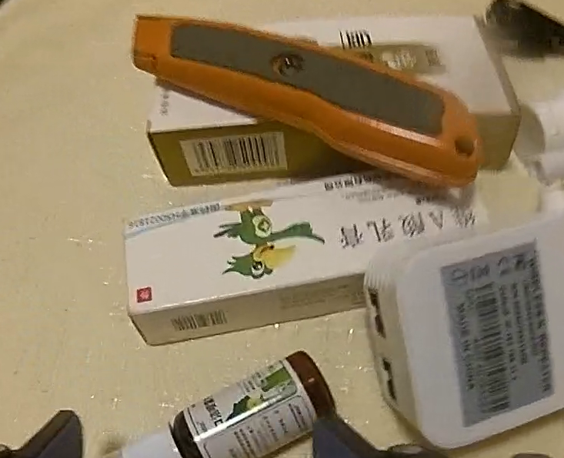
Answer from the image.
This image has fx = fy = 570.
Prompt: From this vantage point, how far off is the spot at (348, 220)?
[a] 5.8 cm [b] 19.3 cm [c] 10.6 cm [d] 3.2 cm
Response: b

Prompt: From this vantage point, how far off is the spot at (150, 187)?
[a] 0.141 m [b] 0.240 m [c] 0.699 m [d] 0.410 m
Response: b

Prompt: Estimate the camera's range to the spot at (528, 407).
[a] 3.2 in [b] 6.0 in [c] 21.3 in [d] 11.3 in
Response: b

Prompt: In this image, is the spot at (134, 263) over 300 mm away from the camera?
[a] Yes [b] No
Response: b

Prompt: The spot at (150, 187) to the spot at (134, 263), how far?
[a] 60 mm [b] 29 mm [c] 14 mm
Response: a

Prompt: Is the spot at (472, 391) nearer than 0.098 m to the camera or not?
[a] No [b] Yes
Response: a

